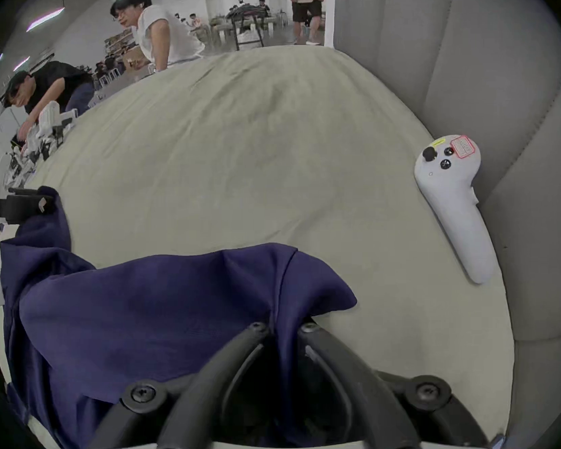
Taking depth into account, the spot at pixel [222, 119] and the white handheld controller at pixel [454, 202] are 25.8 cm apart.
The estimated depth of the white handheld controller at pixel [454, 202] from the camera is 11.2 cm.
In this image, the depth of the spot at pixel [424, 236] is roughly 12.8 cm.
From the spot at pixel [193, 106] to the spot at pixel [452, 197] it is 33.7 cm.
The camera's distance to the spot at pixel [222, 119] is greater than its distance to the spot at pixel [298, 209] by 6.7 cm.
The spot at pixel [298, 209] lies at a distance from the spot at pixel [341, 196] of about 3.7 cm.
